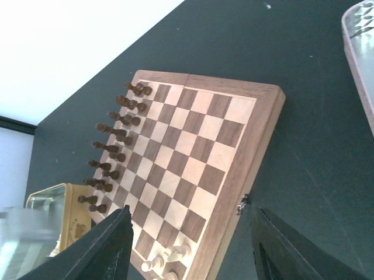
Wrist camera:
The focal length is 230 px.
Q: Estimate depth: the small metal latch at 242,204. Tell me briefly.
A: Estimated at 26.1 cm.
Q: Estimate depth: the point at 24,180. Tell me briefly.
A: Estimated at 76.9 cm.
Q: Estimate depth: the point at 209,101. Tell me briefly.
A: Estimated at 31.2 cm.
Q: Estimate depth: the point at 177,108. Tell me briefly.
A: Estimated at 34.7 cm.
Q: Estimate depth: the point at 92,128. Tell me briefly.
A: Estimated at 54.4 cm.
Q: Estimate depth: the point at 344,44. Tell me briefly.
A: Estimated at 23.4 cm.
